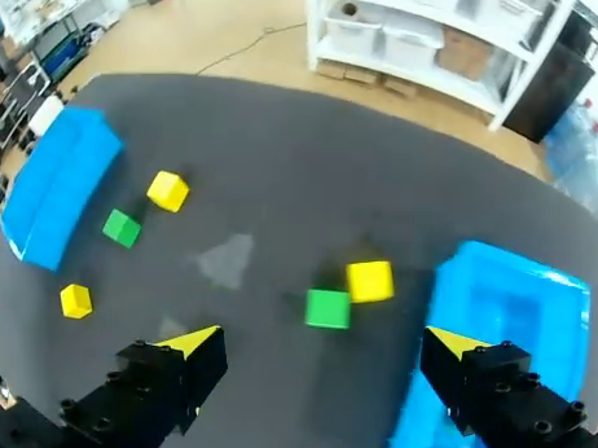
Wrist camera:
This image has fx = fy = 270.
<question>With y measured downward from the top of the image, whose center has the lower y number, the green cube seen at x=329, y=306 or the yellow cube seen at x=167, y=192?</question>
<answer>The yellow cube</answer>
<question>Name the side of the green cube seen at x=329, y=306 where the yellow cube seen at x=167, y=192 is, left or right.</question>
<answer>Left</answer>
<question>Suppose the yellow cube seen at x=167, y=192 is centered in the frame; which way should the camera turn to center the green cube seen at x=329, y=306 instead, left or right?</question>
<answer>Right</answer>
